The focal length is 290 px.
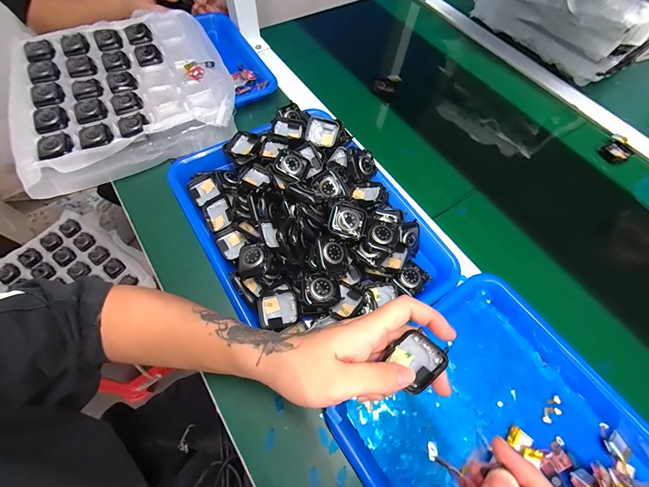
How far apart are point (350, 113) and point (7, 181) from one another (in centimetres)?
123.1

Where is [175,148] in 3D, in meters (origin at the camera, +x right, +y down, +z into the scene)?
(-0.212, -0.135, 0.419)

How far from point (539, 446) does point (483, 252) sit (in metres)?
0.88

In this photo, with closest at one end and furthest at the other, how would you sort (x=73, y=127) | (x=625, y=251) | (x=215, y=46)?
(x=73, y=127)
(x=215, y=46)
(x=625, y=251)

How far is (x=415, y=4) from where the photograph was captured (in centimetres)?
68.9

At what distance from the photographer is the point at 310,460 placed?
28.5cm

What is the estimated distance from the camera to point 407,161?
1010 mm

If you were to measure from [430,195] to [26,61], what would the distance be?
1069 millimetres

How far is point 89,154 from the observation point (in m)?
0.37

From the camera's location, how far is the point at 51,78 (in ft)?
1.42

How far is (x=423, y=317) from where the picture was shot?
0.729 feet

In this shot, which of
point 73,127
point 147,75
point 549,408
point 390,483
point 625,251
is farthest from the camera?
point 625,251

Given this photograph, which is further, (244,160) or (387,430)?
(244,160)

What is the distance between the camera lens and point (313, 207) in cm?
33.7

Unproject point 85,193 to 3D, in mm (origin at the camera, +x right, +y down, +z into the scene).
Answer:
(-951, -198, 1170)

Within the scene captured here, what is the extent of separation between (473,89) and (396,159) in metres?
0.36

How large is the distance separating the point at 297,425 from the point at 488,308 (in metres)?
0.25

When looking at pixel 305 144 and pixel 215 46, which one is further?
pixel 215 46

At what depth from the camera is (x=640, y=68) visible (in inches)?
23.74

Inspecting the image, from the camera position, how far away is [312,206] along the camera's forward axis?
33.6 cm

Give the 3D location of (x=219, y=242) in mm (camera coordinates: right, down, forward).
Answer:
(-127, -1, 358)

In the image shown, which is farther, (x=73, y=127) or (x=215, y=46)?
(x=215, y=46)

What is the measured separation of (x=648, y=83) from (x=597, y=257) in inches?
18.86
